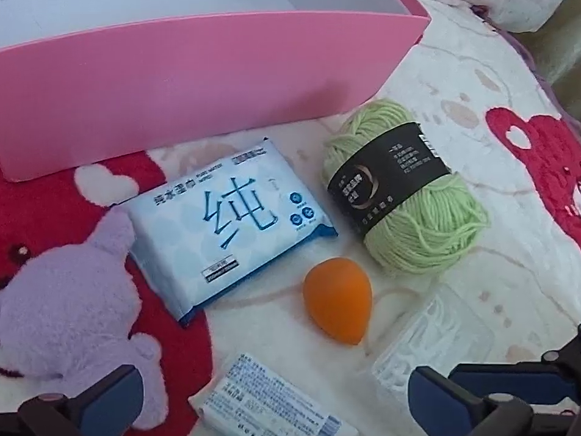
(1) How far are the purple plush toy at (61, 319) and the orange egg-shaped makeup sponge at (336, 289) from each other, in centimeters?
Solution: That's roughly 14.8 centimeters.
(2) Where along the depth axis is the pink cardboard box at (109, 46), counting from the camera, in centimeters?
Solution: I'd estimate 18.7 centimeters.
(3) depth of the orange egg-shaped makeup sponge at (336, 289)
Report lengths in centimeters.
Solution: 25.6 centimeters from the camera.
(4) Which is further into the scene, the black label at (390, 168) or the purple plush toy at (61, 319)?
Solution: The black label lies farther out.
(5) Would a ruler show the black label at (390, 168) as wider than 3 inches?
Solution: nope
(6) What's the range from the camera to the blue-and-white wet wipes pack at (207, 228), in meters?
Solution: I'd say 0.265 meters.
